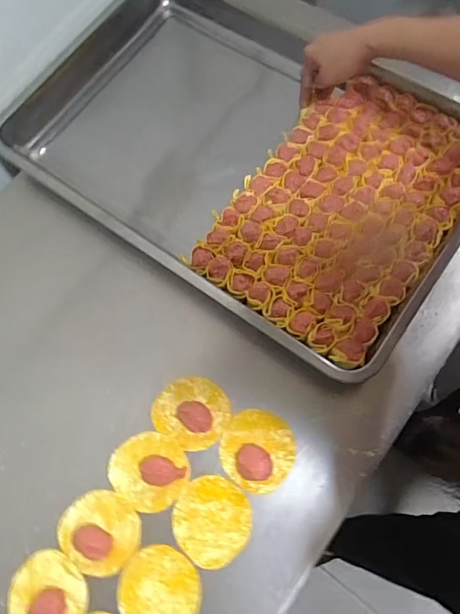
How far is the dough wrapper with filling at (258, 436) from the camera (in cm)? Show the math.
Endpoints: (257, 409), (257, 494)
True span ≈ 9.2 cm
Span in pixels = 494 - 409 = 85 px
Focal length ≈ 470 px
Distance = focal length * true span / span in pixels = 470 * 9.2 / 85 = 50.9 cm
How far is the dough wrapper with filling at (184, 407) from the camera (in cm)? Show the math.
Endpoints: (150, 414), (230, 414)
True span ≈ 9.1 cm
Span in pixels = 230 - 150 = 80 px
Distance = focal length * true span / span in pixels = 470 * 9.1 / 80 = 53.5 cm
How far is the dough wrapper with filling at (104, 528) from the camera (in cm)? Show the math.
Endpoints: (71, 561), (128, 503)
True span ≈ 8.7 cm
Span in pixels = sqrt((128 - 71)^2 + (561 - 503)^2) = 81 px
Distance = focal length * true span / span in pixels = 470 * 8.7 / 81 = 50.5 cm
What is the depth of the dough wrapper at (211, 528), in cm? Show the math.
Endpoints: (211, 474), (211, 570)
True span ≈ 10.2 cm
Span in pixels = 570 - 474 = 96 px
Distance = focal length * true span / span in pixels = 470 * 10.2 / 96 = 49.9 cm
